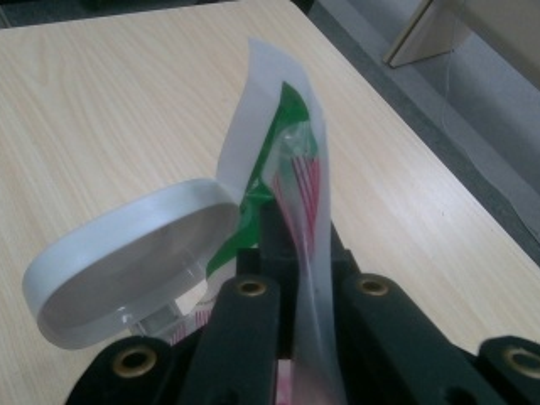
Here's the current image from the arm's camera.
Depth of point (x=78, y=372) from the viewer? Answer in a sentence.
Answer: I'd estimate 227 millimeters.
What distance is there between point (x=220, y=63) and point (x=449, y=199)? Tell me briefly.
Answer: Roughly 295 millimeters.
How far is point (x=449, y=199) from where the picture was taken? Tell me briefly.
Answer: Roughly 410 millimeters from the viewpoint.
